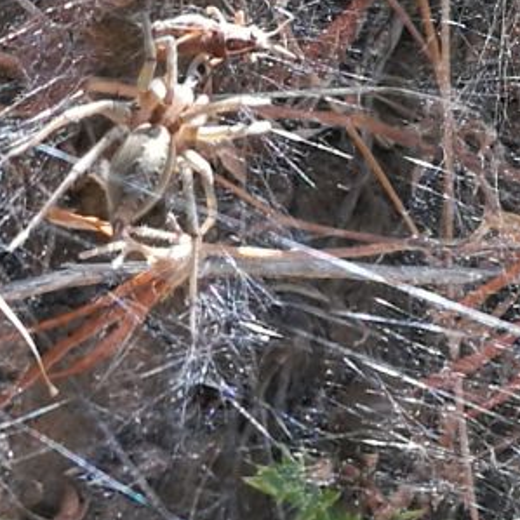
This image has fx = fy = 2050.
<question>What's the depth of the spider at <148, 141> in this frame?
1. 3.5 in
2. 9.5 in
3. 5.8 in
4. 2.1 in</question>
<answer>2</answer>
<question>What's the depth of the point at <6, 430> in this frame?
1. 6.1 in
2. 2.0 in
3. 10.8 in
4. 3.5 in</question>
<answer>3</answer>
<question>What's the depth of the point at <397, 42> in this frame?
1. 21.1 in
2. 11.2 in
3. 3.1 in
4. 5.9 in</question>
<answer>2</answer>
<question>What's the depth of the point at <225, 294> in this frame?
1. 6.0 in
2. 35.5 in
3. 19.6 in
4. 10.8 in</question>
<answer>4</answer>
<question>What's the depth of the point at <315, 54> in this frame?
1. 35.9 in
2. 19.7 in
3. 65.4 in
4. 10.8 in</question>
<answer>4</answer>
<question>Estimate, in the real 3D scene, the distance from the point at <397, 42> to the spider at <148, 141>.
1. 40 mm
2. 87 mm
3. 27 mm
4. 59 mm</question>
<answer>4</answer>
